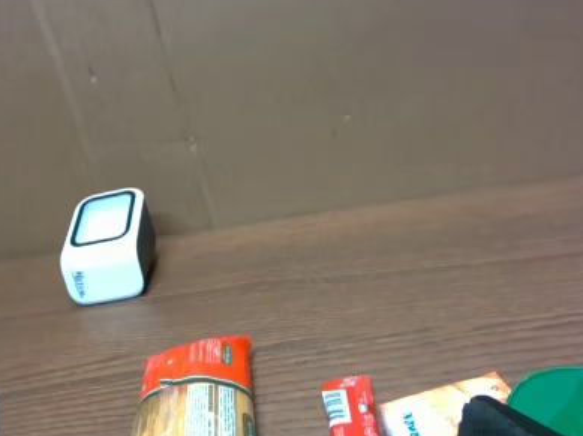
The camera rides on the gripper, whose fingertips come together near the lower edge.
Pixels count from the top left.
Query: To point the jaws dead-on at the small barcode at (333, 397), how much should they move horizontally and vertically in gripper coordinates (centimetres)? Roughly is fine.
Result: right: 7cm, down: 16cm
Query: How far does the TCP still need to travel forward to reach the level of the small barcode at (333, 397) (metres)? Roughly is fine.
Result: approx. 0.18m
